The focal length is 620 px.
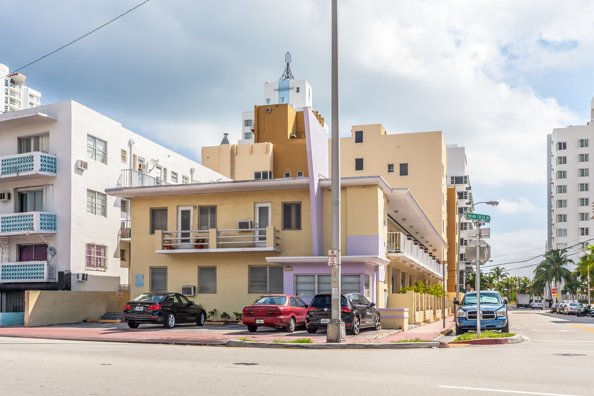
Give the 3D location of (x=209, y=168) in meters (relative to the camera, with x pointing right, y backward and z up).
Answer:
(-7.54, -54.03, 2.54)

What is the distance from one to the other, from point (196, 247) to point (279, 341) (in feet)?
42.8

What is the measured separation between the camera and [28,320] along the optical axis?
27438mm

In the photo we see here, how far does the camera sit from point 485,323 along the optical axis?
22906 mm

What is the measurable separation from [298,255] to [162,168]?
16718 mm

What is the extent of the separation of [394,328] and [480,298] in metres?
3.83

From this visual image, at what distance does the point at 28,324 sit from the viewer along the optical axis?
2739 centimetres

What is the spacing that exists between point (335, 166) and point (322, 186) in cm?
971

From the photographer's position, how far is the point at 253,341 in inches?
717

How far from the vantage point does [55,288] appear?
105 feet

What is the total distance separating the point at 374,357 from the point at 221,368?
4.19 meters

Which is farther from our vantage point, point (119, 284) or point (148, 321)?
point (119, 284)

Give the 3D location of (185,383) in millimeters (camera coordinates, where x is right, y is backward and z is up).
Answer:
(-1727, -9641, -2856)

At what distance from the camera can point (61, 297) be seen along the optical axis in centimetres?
2952

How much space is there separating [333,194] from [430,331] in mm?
9918

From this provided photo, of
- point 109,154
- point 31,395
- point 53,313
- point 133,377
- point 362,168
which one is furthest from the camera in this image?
point 362,168

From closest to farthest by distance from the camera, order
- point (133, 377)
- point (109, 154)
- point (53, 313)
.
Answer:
1. point (133, 377)
2. point (53, 313)
3. point (109, 154)

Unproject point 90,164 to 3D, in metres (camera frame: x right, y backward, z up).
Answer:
(-11.33, -34.28, 1.83)

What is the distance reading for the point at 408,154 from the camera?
189 feet

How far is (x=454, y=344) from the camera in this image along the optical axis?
19000mm

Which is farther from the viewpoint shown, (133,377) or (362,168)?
(362,168)

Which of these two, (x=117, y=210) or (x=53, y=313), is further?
(x=117, y=210)

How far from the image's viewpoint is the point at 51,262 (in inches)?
1292
